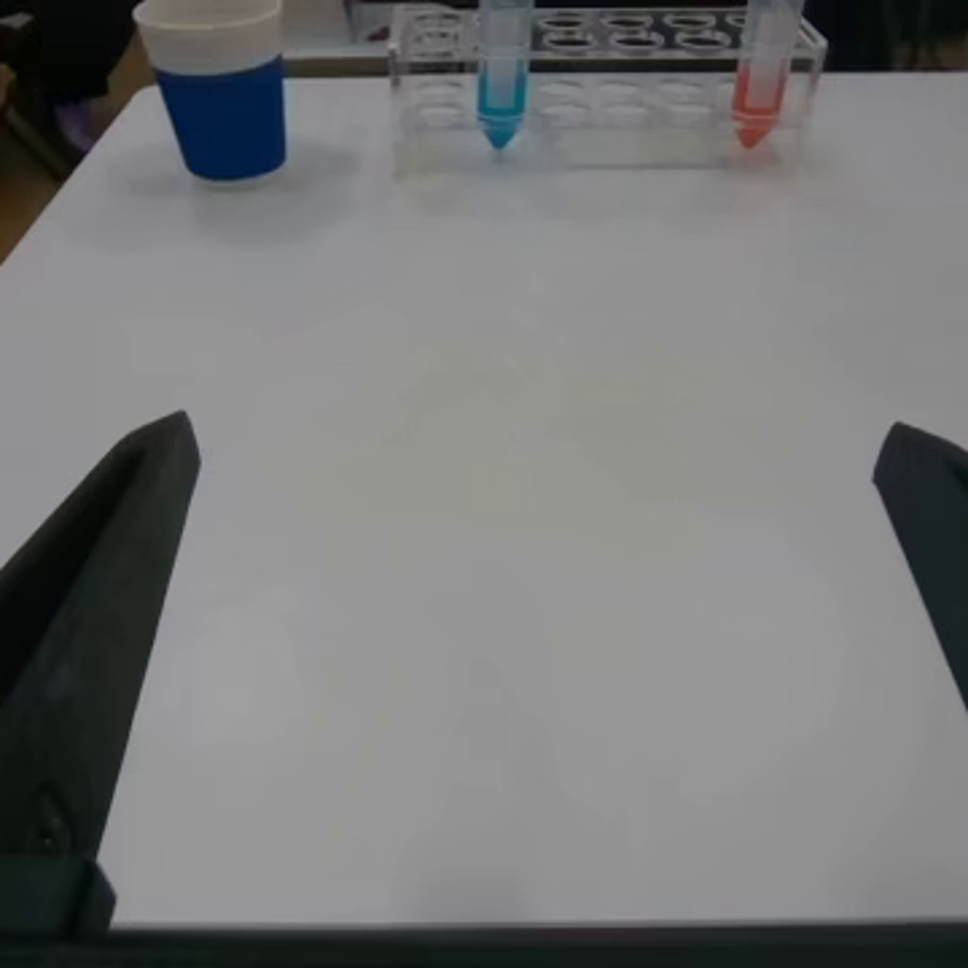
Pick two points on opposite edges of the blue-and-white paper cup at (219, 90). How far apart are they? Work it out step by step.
True span ≈ 6.2 cm
Endpoints: (161, 92), (280, 89)
Span in the image = √((280 - 161)² + (92 - 89)²) = 119 px
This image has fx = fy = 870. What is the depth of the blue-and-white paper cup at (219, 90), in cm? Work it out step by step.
Distance from the camera = focal length × true span / span in the image = 870 × 6.2 / 119 = 45.3 cm
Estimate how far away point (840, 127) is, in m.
0.559
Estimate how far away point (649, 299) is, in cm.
41.0
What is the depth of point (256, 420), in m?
0.345
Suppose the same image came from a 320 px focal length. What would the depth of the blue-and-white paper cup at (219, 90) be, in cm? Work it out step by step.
Distance from the camera = focal length × true span / span in the image = 320 × 6.2 / 119 = 16.7 cm
